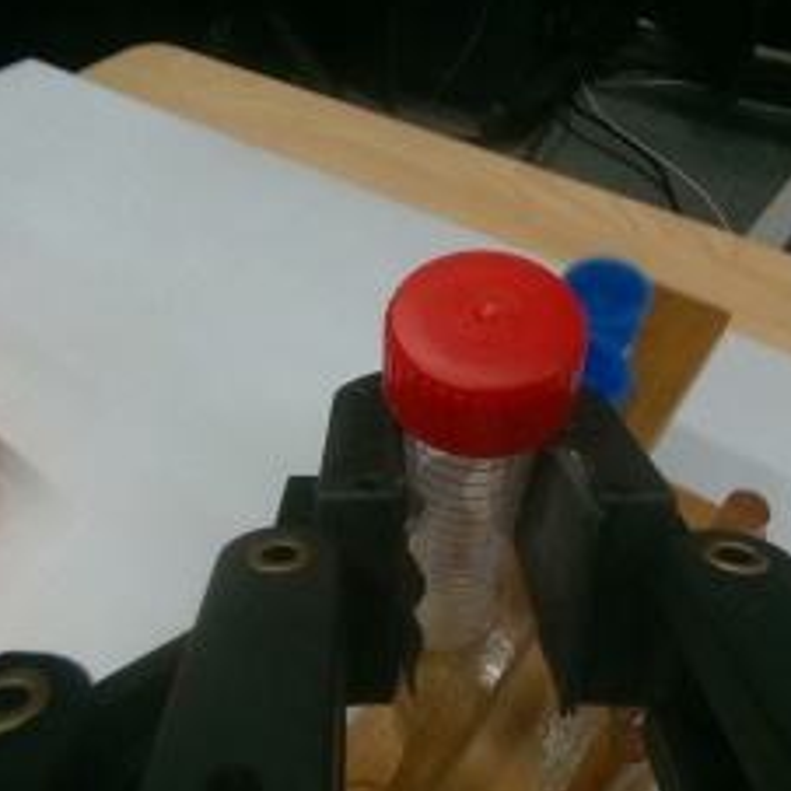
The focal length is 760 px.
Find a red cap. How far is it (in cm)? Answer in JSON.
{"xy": [484, 323], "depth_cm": 7.4}
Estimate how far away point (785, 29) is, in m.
1.788
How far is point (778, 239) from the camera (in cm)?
134.0
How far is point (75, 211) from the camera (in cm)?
37.7
